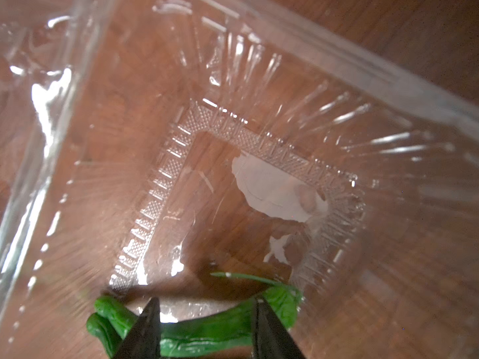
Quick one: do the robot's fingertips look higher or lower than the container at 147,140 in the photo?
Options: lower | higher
lower
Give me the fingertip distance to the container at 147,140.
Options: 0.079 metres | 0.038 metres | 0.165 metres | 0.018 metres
0.079 metres
